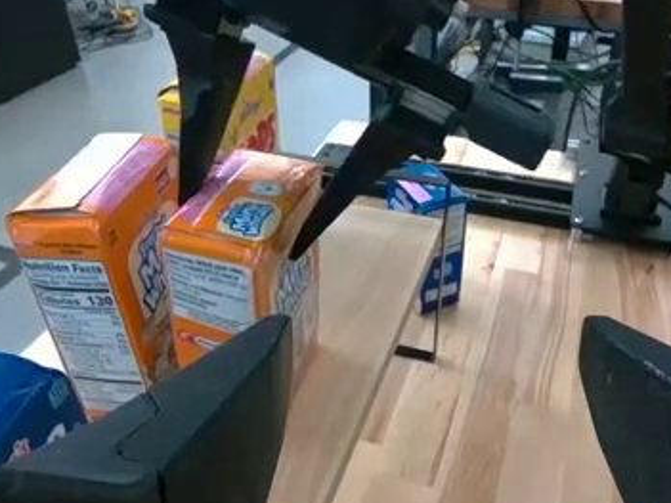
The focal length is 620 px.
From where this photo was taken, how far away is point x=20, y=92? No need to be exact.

about 315 cm

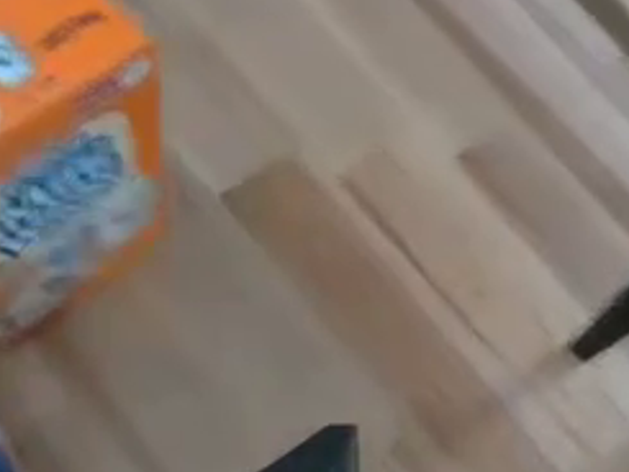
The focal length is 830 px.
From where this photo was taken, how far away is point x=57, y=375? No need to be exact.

about 31 cm

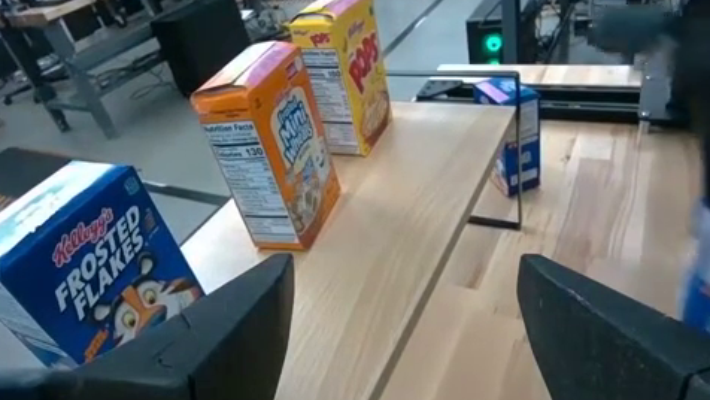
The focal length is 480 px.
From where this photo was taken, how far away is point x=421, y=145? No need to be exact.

about 42 cm

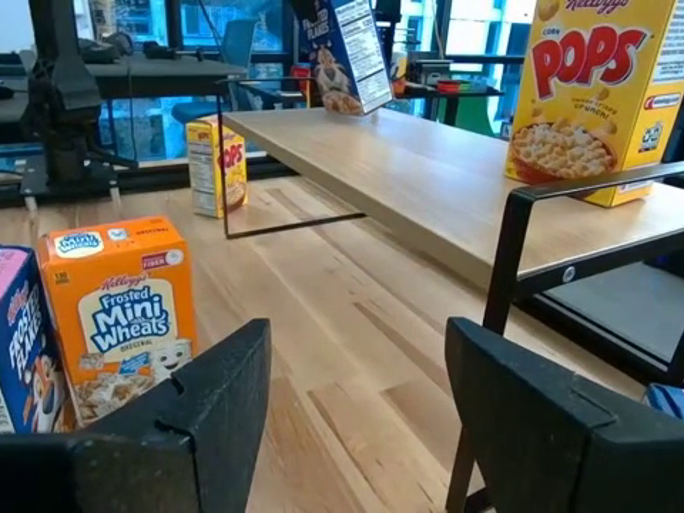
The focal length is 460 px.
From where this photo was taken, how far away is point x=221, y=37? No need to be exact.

about 322 cm

